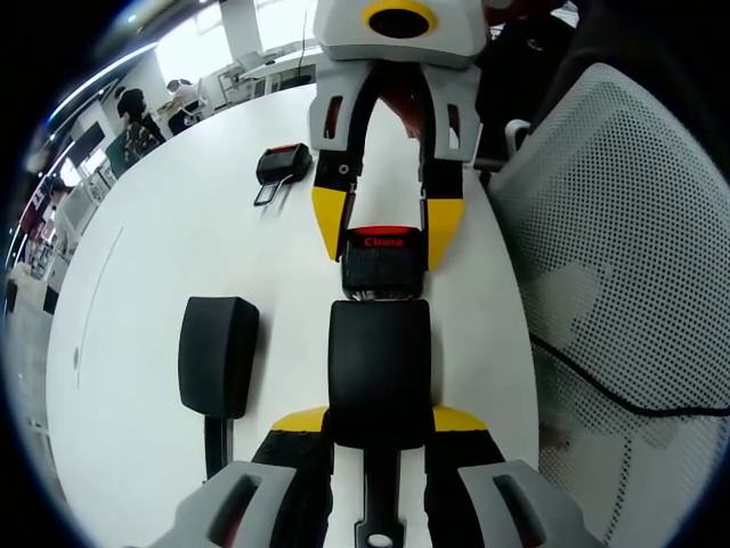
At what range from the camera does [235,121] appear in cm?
32.4

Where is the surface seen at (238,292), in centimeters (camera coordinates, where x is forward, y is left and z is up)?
(15.6, 10.0, -0.2)

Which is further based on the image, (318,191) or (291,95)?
(291,95)

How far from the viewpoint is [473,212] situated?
18.2 centimetres

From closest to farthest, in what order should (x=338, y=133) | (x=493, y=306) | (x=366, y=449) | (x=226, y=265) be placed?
(x=366, y=449)
(x=338, y=133)
(x=493, y=306)
(x=226, y=265)

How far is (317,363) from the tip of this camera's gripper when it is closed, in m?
0.045

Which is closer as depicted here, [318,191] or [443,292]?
[318,191]

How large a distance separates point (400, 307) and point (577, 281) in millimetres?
128

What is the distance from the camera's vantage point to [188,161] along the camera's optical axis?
27.2 centimetres

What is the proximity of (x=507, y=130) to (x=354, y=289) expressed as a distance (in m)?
0.658

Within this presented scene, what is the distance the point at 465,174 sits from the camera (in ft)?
0.675

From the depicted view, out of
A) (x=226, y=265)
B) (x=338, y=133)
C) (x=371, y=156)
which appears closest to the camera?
(x=338, y=133)

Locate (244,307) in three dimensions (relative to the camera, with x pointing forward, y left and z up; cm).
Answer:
(12.6, 7.7, -1.0)

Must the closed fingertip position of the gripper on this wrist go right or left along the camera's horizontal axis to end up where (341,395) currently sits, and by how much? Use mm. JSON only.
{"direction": "left", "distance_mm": 19}

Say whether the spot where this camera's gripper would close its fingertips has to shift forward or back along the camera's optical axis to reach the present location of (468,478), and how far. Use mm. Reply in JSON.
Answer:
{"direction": "back", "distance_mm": 67}

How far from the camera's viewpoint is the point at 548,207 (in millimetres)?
146

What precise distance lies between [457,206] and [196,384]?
183mm

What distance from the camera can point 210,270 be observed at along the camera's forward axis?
0.166 metres

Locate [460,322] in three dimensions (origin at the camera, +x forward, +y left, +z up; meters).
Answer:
(0.141, -0.051, -0.020)

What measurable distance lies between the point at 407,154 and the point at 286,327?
0.658 feet

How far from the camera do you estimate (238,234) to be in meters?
0.181

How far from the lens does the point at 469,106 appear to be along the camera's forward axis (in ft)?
0.324

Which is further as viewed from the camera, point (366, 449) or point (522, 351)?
point (522, 351)

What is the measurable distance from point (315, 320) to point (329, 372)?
0.049m

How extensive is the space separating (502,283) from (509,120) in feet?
2.029

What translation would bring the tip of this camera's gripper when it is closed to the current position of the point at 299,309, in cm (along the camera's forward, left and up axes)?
(3.3, 5.3, 4.6)

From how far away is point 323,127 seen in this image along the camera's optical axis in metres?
0.113
